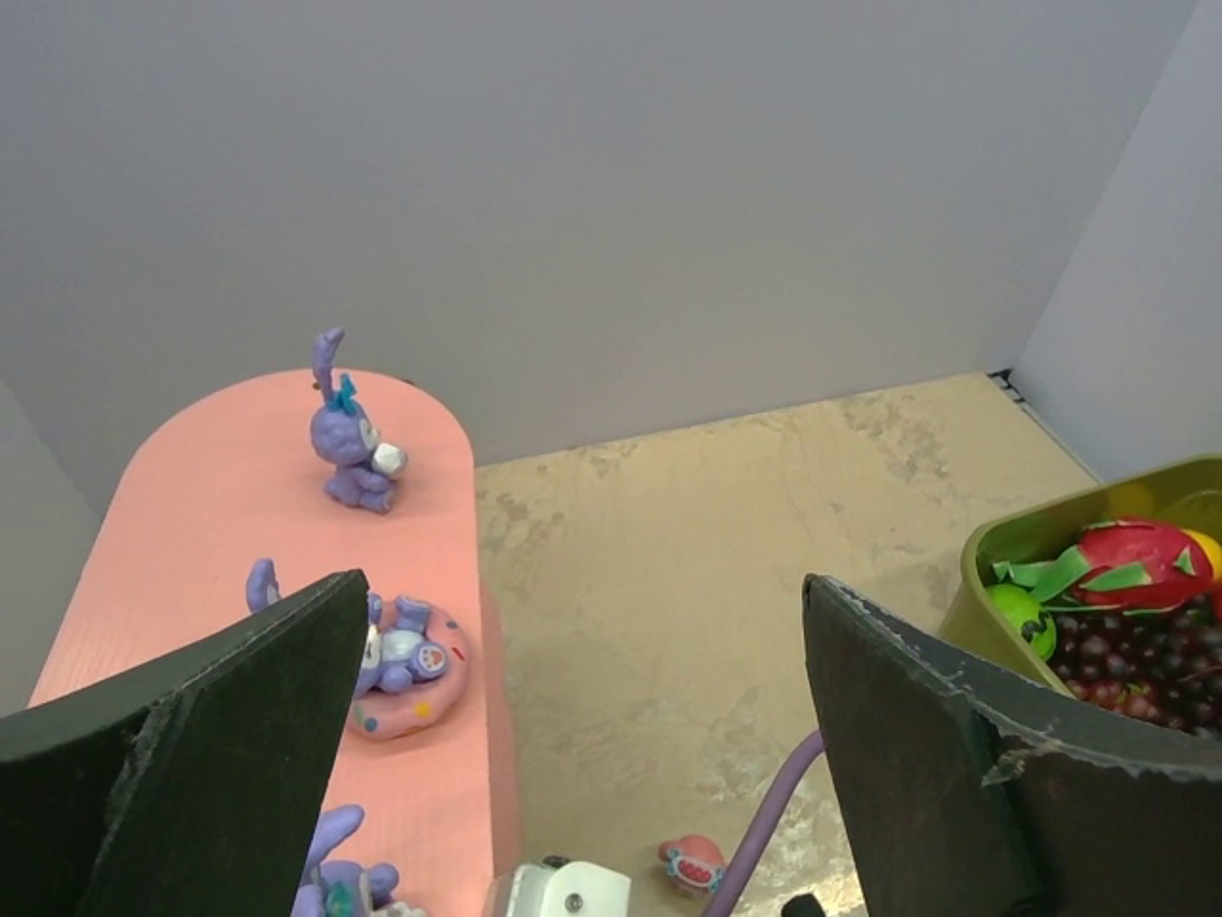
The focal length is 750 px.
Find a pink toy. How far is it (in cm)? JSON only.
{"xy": [694, 860], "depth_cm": 55.1}
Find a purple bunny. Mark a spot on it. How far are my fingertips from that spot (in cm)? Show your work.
Where the fingertips would meet: pixel (581, 587), depth ≈ 14.8 cm
Purple bunny: pixel (346, 440), depth ≈ 35.0 cm
Forward = object depth - fingertip depth = 35.0 - 14.8 = 20.2 cm
Right of the fingertips ≈ -12.2 cm
Down from the fingertips ≈ -3.6 cm
Straight-line distance = √(forward² + right² + down²) = √(20.2² + (-12.2)² + (-3.6)²) = 23.9 cm
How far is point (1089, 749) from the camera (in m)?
0.064
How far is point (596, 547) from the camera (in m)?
0.826
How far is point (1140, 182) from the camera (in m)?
0.853
